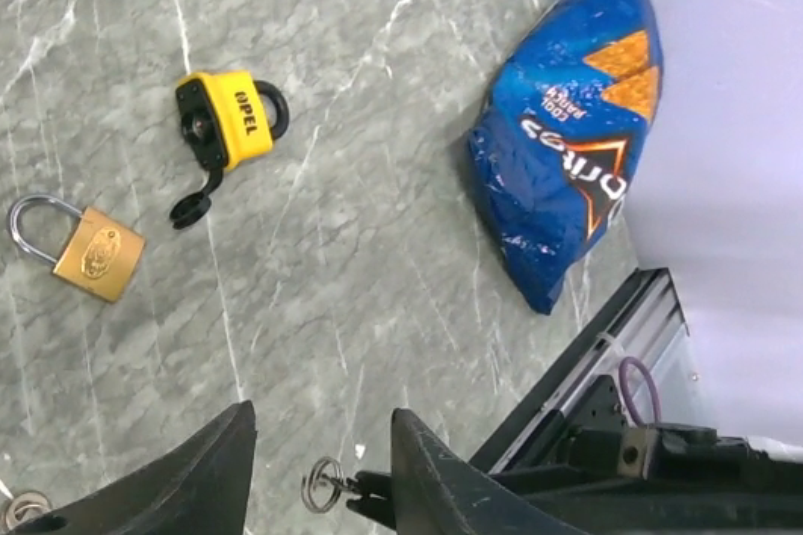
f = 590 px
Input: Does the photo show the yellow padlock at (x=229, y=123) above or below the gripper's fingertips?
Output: In the photo, the yellow padlock at (x=229, y=123) is above the gripper's fingertips.
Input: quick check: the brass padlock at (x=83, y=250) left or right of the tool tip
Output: left
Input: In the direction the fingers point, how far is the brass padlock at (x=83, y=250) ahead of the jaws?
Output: 0.126m or so.
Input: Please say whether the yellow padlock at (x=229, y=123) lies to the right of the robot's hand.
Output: Nope
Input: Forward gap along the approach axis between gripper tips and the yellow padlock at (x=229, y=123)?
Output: Something like 0.200m.
